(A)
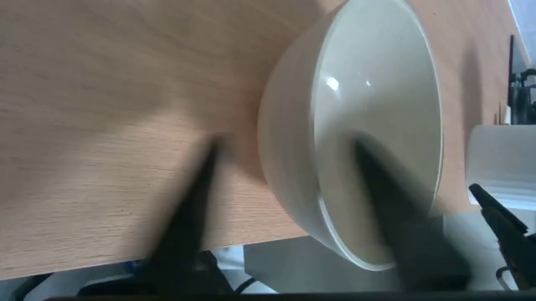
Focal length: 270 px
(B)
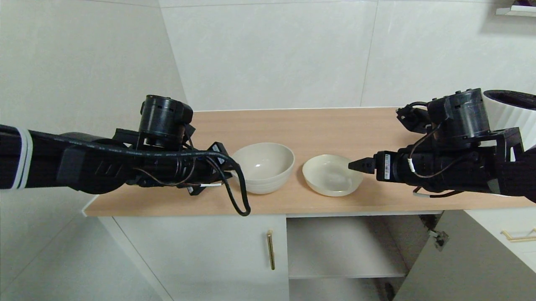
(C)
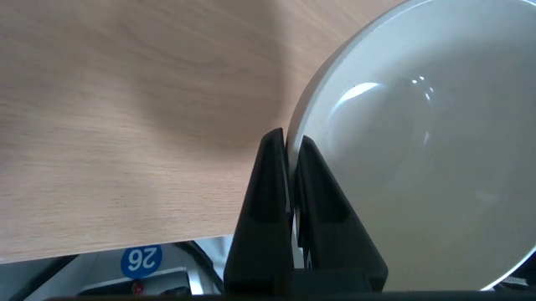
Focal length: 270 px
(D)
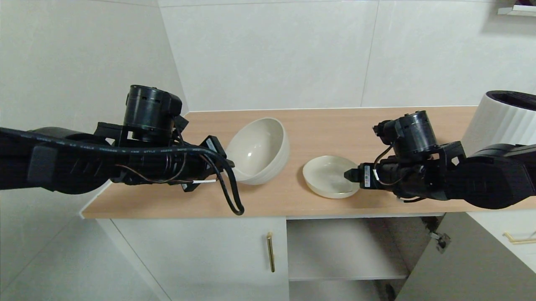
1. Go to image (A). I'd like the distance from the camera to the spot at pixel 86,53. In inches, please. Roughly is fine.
4
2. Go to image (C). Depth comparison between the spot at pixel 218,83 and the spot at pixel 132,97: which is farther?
spot at pixel 218,83
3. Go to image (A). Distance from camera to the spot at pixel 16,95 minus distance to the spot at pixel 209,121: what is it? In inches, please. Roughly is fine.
-2
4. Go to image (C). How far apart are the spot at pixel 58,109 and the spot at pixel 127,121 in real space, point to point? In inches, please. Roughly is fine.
1
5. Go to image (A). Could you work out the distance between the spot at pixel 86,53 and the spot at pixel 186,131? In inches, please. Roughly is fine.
2
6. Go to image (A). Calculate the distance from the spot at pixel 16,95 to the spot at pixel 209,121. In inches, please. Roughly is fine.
3
